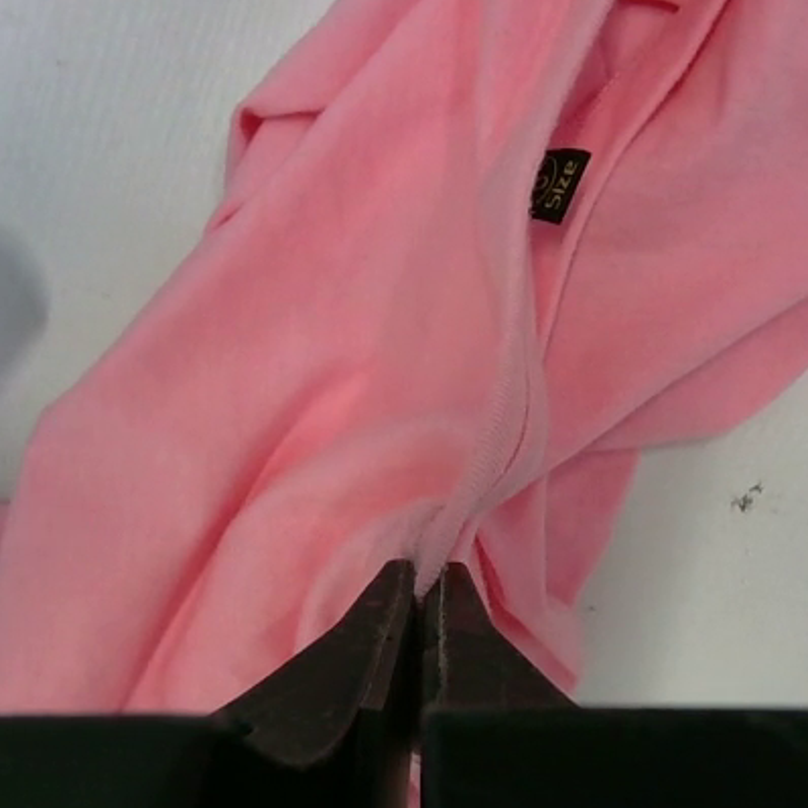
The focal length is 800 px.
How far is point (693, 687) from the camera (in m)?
0.23
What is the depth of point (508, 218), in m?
0.18
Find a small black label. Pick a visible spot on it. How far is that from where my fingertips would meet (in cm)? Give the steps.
Where the fingertips would meet: at (420, 580), depth ≈ 14.9 cm
Small black label: at (561, 171), depth ≈ 18.9 cm
Ahead = object depth − fingertip depth = 18.9 − 14.9 = 4.0 cm
Right of the fingertips ≈ 3.2 cm
Down from the fingertips ≈ -9.3 cm
Straight-line distance = √(ahead² + right² + down²) = √(4.0² + 3.2² + (-9.3)²) = 10.6 cm
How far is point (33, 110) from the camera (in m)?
0.22
